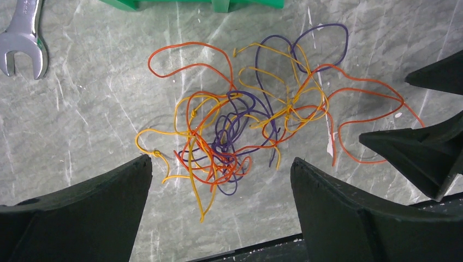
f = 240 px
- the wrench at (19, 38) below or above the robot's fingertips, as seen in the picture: above
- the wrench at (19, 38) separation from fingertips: 24.5 centimeters
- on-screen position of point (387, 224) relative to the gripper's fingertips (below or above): below
